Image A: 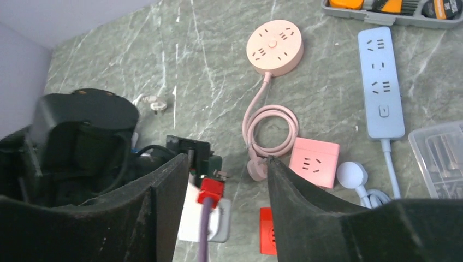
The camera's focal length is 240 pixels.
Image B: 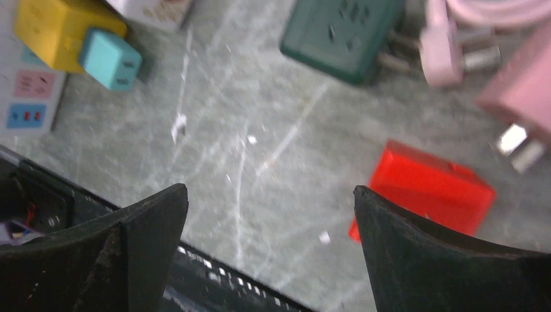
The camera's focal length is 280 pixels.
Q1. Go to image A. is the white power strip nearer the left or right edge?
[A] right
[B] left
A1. A

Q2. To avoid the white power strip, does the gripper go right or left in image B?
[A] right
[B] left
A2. A

